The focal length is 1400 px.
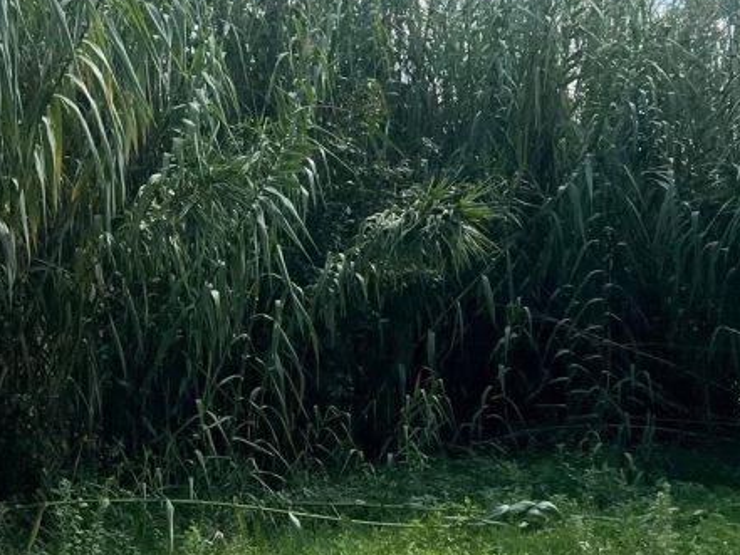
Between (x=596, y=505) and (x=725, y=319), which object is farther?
(x=725, y=319)

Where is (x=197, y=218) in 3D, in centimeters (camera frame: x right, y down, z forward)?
(-71, -24, 578)

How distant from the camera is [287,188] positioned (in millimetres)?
6315

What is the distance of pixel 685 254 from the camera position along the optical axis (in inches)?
294

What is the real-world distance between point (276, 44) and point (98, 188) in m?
2.13

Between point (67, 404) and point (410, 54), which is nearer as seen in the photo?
point (67, 404)

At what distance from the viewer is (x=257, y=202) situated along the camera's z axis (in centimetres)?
601

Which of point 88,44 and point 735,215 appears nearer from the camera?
point 88,44

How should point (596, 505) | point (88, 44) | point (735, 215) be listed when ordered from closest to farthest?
1. point (88, 44)
2. point (596, 505)
3. point (735, 215)

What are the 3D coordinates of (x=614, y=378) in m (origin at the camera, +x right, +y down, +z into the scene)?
(1.33, 0.55, 7.62)

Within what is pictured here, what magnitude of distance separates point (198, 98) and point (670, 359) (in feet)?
11.2

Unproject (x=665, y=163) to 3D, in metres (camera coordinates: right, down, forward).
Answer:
(1.64, -0.63, 7.80)

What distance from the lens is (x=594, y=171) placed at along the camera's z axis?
25.2ft

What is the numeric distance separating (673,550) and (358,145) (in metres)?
3.07

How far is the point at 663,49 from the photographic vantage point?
7947 mm

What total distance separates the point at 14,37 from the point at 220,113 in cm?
135

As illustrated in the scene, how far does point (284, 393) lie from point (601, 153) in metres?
2.37

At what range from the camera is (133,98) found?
17.7 ft

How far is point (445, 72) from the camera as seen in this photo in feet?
25.6

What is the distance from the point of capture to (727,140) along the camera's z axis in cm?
780

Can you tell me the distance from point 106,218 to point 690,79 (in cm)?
392

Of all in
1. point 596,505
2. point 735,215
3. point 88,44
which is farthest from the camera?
point 735,215

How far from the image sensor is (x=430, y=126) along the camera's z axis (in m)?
7.85
